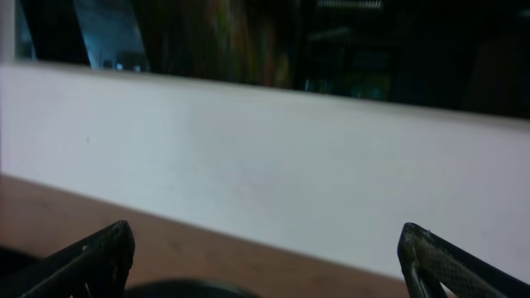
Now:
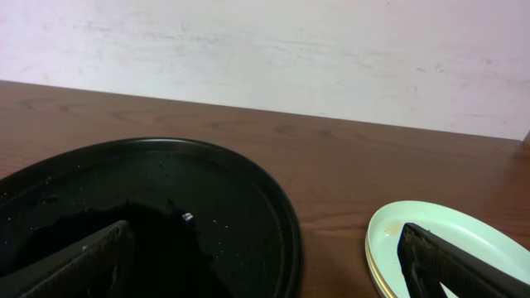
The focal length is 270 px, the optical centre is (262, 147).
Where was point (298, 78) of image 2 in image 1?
[338, 227]
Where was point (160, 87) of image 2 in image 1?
[213, 220]
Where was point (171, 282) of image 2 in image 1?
out of view
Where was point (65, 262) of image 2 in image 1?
on the gripper
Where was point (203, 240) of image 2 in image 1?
out of view
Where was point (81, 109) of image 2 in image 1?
[145, 234]
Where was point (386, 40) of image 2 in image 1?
[422, 202]
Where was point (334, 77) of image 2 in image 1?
[374, 230]
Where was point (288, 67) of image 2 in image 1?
[329, 217]
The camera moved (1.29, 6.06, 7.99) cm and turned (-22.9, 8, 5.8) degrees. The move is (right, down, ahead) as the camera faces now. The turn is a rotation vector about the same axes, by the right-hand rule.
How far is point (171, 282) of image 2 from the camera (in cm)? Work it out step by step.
In image 1: out of view, so can't triangulate
Depth by eye ≈ 25.0 cm
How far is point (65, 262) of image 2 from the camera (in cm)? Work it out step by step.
In image 1: it moves with the camera, so can't triangulate
Depth by eye ≈ 6.5 cm
